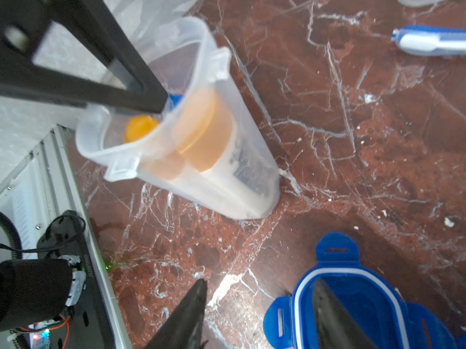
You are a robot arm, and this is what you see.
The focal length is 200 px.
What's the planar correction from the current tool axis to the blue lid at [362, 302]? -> right: 8.0cm, then down: 6.2cm
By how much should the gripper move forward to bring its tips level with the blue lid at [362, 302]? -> 3.3cm
